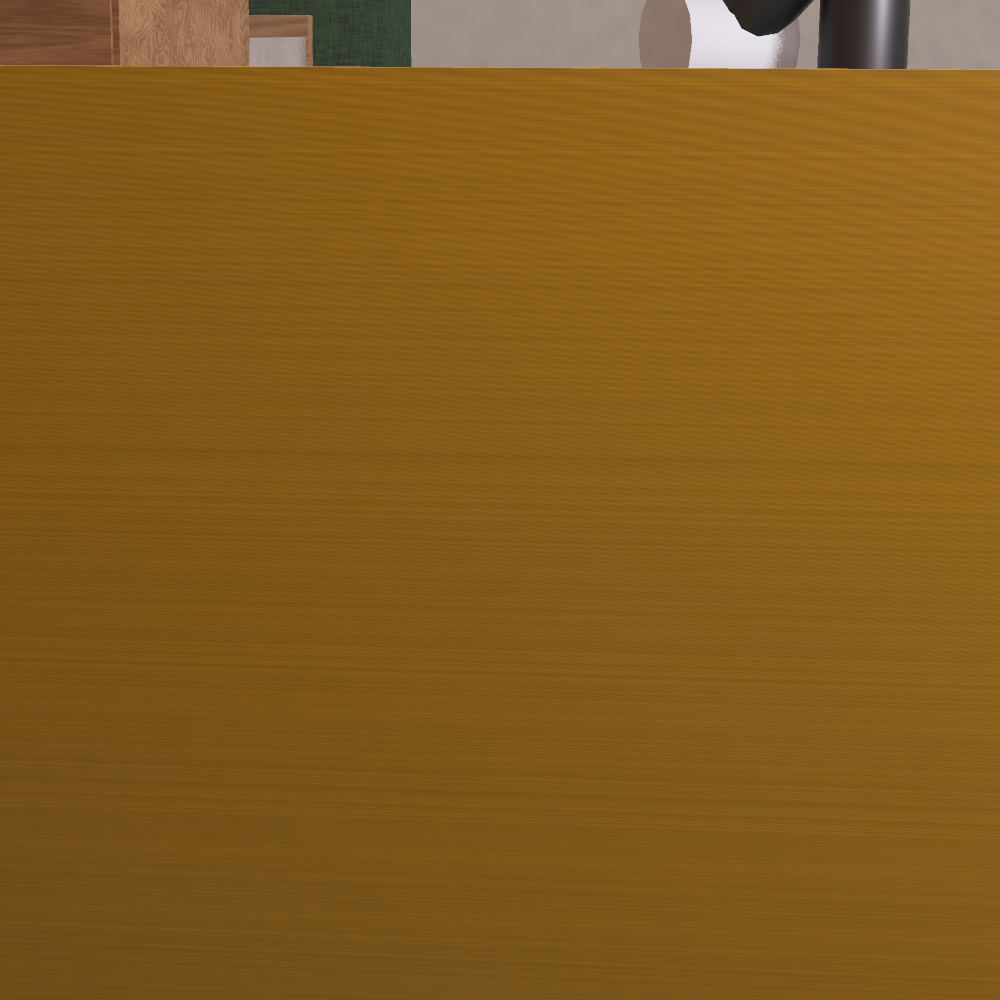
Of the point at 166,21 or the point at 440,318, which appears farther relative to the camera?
the point at 166,21

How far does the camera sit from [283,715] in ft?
4.752

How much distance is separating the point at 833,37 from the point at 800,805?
2.645 feet

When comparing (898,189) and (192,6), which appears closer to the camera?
(898,189)

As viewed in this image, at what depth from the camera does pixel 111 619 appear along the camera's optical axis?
4.749ft

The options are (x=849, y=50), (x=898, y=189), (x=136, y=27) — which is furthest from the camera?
(x=849, y=50)

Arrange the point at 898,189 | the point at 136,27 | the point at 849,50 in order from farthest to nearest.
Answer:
the point at 849,50, the point at 136,27, the point at 898,189

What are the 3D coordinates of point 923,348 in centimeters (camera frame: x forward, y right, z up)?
(136.9, 23.8, 8.5)

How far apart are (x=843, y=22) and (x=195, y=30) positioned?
0.526m

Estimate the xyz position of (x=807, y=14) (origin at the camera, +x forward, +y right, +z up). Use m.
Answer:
(4.760, 0.600, 0.948)

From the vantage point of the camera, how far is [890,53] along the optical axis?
1.995 m

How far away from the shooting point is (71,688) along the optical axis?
1.458 metres

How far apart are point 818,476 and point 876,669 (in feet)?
0.388

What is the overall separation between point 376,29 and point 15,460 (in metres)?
1.672

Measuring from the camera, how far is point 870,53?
6.530 ft

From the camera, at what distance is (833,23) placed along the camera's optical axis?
199.8 cm

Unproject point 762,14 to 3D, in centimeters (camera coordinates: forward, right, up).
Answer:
(202.5, 21.8, 40.3)

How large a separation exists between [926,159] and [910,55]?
11.580ft

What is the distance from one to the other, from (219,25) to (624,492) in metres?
0.766

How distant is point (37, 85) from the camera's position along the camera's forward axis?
4.563ft

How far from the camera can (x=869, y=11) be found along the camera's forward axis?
6.507 ft

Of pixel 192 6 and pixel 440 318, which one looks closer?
pixel 440 318

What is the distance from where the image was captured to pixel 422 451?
1.409 metres
